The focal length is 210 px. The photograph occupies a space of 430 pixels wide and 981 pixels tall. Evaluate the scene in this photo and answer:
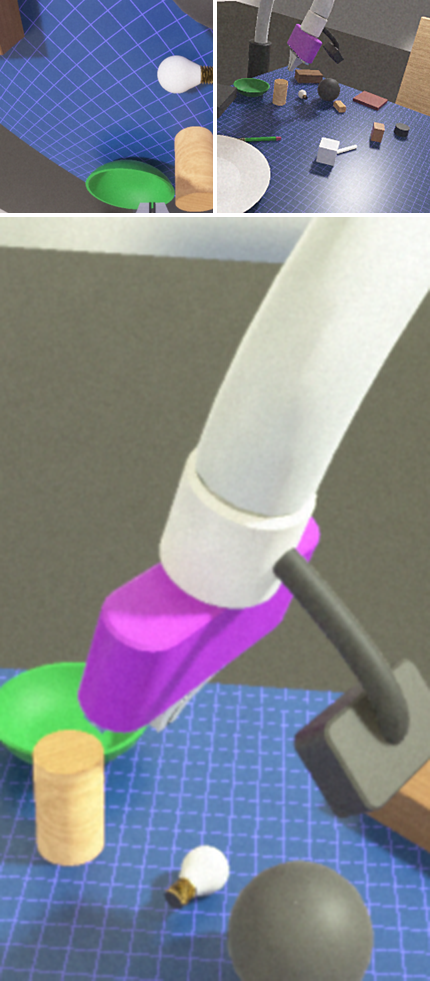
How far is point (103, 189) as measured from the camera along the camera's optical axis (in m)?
0.24

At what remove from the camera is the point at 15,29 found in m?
0.13

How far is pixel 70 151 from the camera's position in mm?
225

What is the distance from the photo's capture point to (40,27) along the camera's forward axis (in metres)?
0.14

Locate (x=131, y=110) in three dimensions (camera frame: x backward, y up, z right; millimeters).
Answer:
(-169, -3, 20)

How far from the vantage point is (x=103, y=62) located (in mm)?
145

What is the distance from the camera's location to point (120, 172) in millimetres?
227

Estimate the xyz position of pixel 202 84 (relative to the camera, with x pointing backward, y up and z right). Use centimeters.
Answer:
(-13.8, 1.7, 6.8)

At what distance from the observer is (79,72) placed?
0.15m

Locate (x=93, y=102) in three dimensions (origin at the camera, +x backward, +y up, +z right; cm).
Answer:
(-17.1, 0.3, -1.1)

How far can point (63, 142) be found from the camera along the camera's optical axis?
0.22 metres

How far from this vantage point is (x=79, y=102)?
17.4 centimetres
